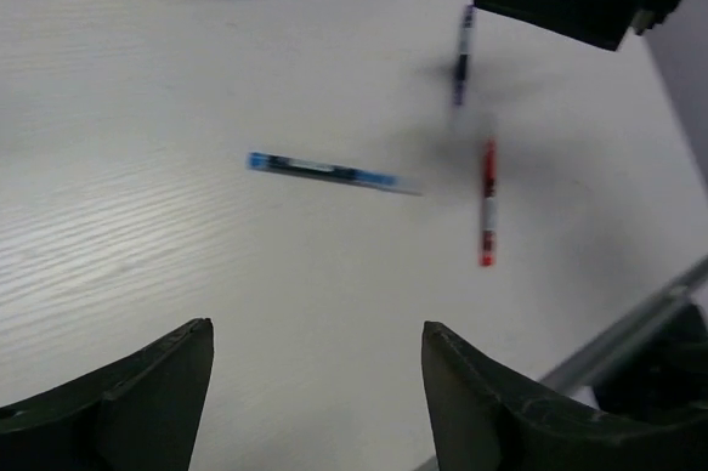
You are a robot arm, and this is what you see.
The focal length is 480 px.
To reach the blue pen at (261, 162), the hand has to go left.
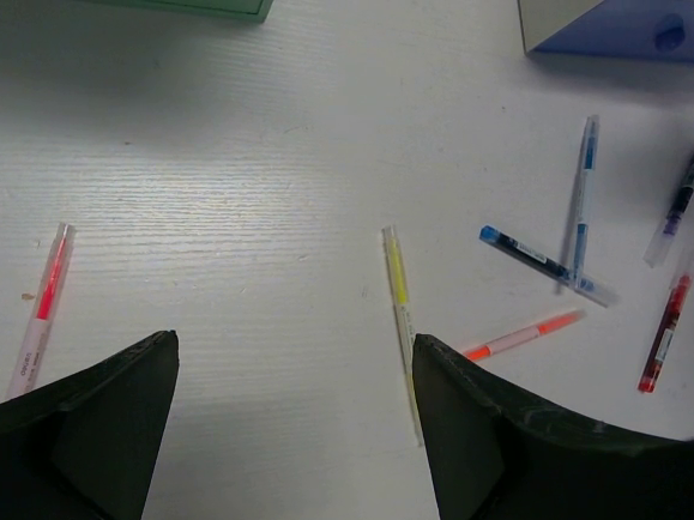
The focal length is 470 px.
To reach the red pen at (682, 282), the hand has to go right.
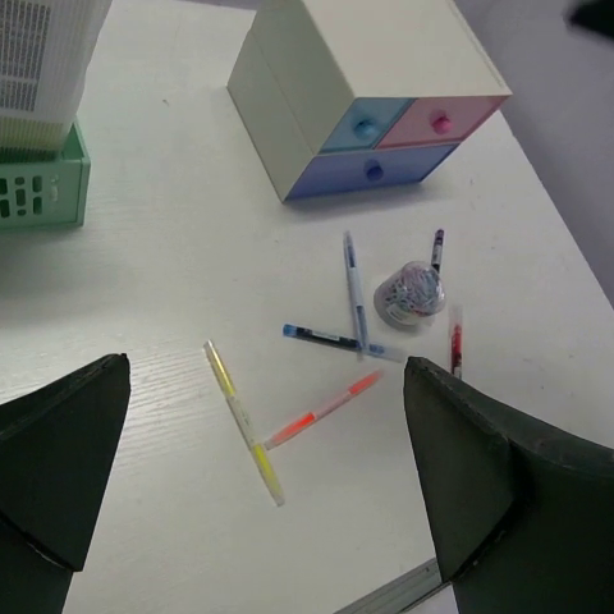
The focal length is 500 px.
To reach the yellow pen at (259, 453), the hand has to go left.
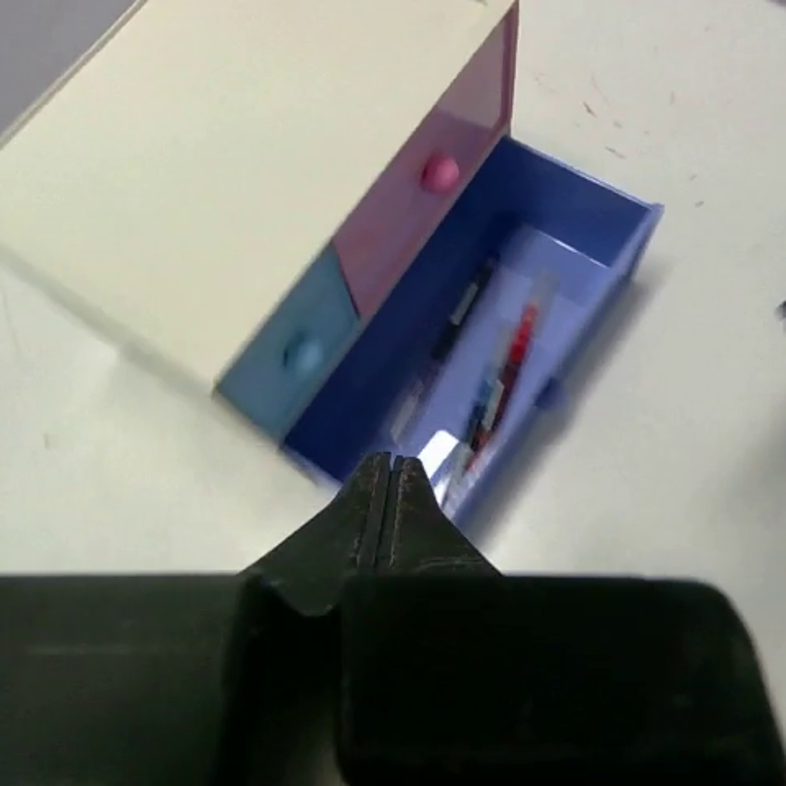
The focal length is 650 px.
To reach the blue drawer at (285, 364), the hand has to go left.
